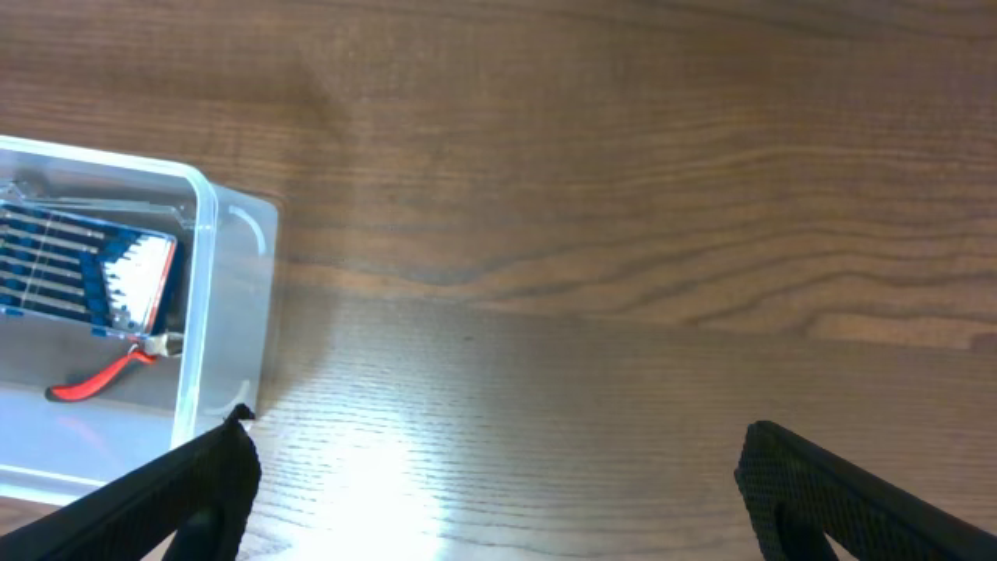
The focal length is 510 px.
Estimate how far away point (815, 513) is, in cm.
7.2
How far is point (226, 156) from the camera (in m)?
0.35
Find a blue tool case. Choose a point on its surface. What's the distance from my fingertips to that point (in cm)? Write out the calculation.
Where the fingertips would meet: pixel (492, 464), depth ≈ 9.5 cm
Blue tool case: pixel (88, 267), depth ≈ 34.1 cm
Ahead = object depth − fingertip depth = 34.1 − 9.5 = 24.6 cm
Right of the fingertips ≈ -27.7 cm
Down from the fingertips ≈ -4.2 cm
Total distance = √(ahead² + right² + down²) = √(24.6² + (-27.7)² + (-4.2)²) = 37.3 cm
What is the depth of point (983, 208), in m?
0.32
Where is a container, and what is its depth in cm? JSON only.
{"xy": [73, 444], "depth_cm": 36.5}
